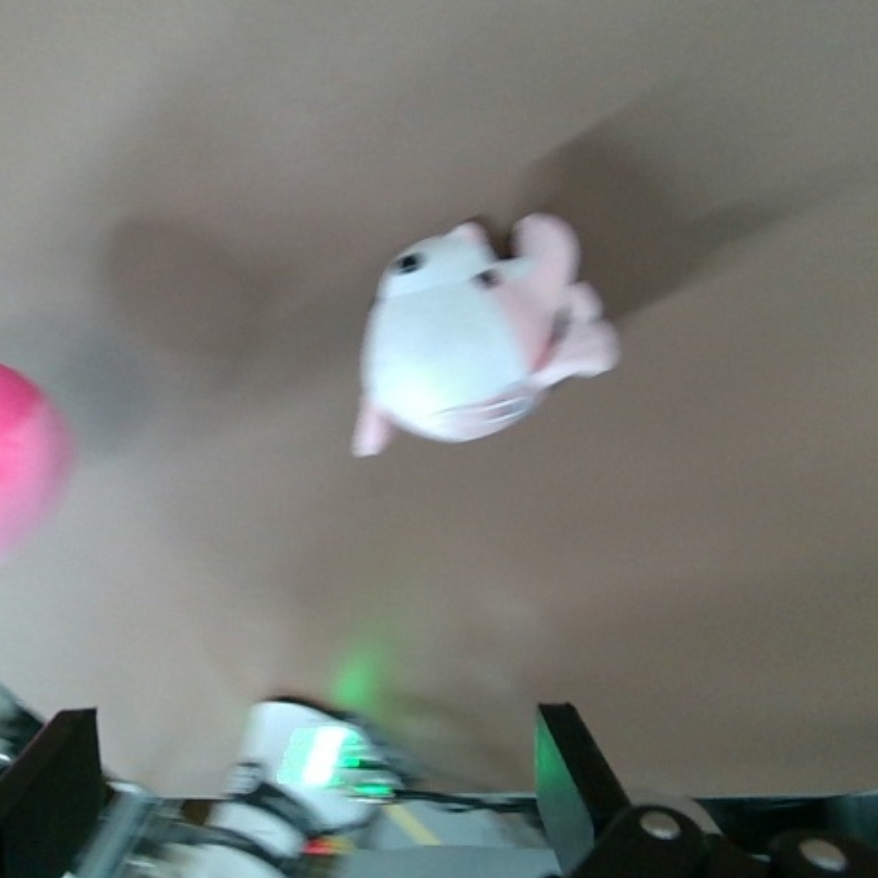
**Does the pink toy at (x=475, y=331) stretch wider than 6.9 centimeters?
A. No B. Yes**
B. Yes

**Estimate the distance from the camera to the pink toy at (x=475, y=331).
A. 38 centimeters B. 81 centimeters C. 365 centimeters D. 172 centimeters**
A. 38 centimeters

